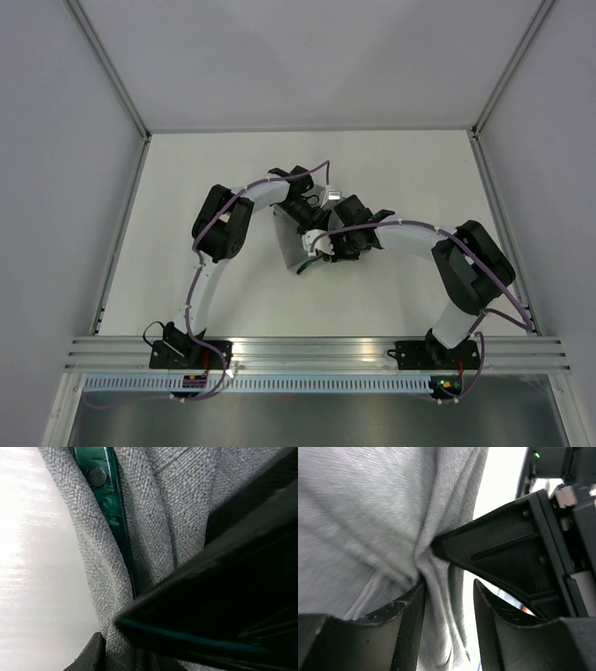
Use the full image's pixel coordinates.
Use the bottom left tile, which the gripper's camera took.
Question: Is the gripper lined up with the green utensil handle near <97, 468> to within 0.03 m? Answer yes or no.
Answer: no

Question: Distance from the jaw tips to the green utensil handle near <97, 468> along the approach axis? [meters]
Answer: 0.033

